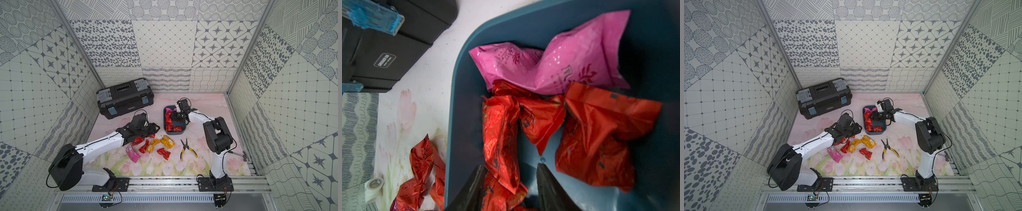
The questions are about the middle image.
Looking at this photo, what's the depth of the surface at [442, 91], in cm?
24.7 centimetres
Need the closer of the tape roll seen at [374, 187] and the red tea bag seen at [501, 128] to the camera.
The red tea bag
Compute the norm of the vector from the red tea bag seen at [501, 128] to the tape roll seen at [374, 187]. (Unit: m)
0.550 metres
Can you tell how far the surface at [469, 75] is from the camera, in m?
0.135 metres
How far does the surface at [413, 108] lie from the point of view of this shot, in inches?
12.1 inches
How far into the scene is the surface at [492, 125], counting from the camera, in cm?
12.2 centimetres
